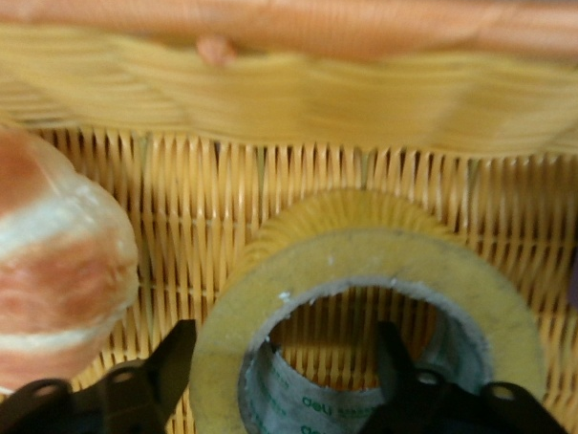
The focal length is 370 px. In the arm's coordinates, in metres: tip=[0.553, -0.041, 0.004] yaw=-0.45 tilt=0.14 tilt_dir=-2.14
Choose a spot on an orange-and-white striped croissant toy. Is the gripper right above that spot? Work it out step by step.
Orange-and-white striped croissant toy: at (57, 272)
Spot straight below the gripper: (286, 344)
Gap right in the image ≈ -0.063 m
Gap up in the image ≈ 0.056 m
Image right, in the arm's axes = (cos(yaw), sin(yaw)) = (cos(-0.45), sin(-0.45)) = (0.900, -0.435)
Image up, in the arm's axes = (-sin(yaw), cos(yaw)) = (0.435, 0.900)
Move = gap right * image right + gap up * image up = -0.063 * (0.900, -0.435) + 0.056 * (0.435, 0.900) = (-0.032, 0.078) m
Goal = tip + move = (0.553, -0.041) + (-0.032, 0.078) = (0.521, 0.037) m
Length of the move = sqrt((-0.032)^2 + 0.078^2) = 0.084 m
Lined up (within 0.02 m)? 0.084 >= 0.02, so no
